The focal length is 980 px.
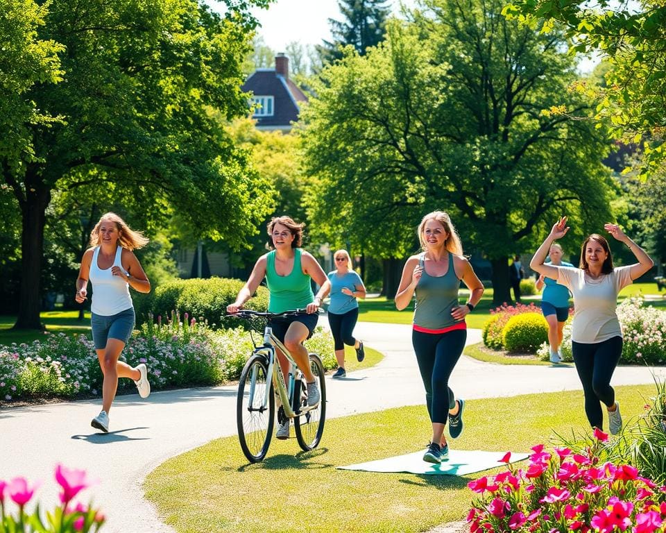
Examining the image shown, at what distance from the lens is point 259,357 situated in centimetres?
802

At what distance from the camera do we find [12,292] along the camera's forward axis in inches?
1570

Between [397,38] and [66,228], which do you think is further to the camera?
[397,38]

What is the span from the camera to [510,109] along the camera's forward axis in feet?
142

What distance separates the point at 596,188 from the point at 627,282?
112 ft

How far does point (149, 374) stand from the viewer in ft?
45.6

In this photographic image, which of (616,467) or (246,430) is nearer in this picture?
(616,467)

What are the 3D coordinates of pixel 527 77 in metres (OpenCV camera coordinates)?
(8.45, -8.21, 42.66)

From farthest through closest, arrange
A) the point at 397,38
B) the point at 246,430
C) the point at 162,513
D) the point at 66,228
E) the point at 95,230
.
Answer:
the point at 397,38 → the point at 66,228 → the point at 95,230 → the point at 246,430 → the point at 162,513

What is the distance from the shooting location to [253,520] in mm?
6027

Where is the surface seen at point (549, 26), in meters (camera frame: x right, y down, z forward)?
(2.28, -2.53, 10.35)

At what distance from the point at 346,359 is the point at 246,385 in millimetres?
10933

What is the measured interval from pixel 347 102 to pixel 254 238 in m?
14.1

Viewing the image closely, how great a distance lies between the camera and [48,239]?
114ft

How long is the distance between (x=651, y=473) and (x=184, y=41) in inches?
786

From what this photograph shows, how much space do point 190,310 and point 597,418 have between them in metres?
13.9

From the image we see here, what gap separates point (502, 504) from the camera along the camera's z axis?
16.4 feet

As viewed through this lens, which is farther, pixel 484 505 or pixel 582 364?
pixel 582 364

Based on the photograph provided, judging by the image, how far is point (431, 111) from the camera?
42.2 metres

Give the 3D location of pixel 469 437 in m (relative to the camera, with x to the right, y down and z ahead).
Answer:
(1.30, 1.63, 9.38)

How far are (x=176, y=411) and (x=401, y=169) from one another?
32524mm

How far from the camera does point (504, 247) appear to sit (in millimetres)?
40875

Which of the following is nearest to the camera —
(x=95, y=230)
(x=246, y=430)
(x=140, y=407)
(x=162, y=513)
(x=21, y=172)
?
(x=162, y=513)
